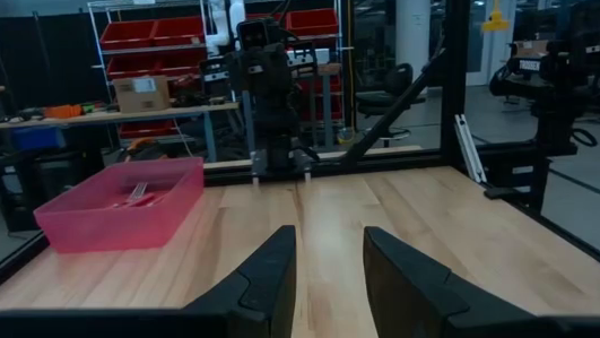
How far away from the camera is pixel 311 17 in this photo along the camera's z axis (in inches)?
170.17

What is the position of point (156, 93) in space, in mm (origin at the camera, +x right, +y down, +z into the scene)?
(-1043, -550, 2692)

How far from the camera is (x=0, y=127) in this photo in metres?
2.67

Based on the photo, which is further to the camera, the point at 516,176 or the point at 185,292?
the point at 516,176

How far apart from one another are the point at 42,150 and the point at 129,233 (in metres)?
2.88

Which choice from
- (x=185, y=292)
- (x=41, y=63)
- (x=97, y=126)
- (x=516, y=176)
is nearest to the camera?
(x=185, y=292)

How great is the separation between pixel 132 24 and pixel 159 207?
406.3cm

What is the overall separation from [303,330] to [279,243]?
28.6 cm

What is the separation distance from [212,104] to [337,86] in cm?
145.7

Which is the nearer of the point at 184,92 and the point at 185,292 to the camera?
the point at 185,292

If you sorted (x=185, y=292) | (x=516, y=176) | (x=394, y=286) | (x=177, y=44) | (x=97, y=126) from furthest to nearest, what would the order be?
(x=177, y=44)
(x=97, y=126)
(x=516, y=176)
(x=185, y=292)
(x=394, y=286)

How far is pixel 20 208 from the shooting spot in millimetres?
2656

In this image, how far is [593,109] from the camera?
28.25 inches

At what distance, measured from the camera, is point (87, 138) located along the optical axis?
2974 millimetres

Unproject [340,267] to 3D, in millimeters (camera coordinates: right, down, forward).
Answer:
(50, 120, 441)

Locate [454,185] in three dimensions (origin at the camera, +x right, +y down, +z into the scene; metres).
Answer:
(0.283, 0.031, 0.662)

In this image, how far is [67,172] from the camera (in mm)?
2589

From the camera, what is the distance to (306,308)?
1.221ft

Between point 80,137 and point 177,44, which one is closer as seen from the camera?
point 80,137

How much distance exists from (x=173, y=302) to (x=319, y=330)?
16.8 centimetres

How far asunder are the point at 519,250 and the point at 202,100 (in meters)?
2.65

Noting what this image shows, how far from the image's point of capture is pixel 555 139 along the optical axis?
75.9cm

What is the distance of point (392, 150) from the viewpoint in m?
0.84
